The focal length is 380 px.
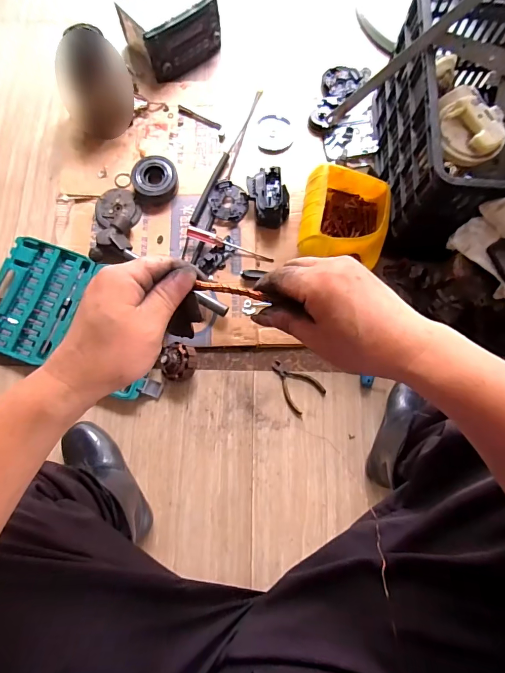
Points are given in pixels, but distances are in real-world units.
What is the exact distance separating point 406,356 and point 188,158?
33.27 inches

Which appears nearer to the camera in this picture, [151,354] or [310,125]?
[151,354]

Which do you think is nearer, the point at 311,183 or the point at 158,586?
the point at 158,586

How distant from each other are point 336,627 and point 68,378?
38.3 centimetres

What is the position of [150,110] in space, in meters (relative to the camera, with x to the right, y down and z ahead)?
(-0.262, -0.583, 0.954)

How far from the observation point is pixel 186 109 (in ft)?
3.088

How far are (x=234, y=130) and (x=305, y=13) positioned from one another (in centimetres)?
49.0

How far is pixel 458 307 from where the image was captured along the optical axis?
781 millimetres

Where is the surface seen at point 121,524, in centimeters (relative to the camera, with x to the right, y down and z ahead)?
(-20.2, 29.0, 57.8)

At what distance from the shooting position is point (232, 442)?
0.767 m

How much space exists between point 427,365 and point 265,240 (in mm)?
660

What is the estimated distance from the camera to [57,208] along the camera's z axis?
2.887 ft

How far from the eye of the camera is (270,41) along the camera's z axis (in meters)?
1.045

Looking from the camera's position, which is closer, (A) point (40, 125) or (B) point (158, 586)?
(B) point (158, 586)

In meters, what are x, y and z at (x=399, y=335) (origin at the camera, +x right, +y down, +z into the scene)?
(0.098, 0.000, 0.252)

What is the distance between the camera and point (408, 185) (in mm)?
734

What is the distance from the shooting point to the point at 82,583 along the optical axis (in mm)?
336

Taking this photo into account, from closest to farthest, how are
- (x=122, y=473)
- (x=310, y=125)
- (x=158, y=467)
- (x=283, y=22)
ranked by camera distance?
(x=122, y=473), (x=158, y=467), (x=310, y=125), (x=283, y=22)

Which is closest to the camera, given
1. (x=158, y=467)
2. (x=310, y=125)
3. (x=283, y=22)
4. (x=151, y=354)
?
(x=151, y=354)

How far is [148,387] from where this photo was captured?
774 millimetres

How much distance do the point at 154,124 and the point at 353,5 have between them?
679 mm

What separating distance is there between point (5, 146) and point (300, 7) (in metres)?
0.924

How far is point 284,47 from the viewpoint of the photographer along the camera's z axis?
3.393 ft
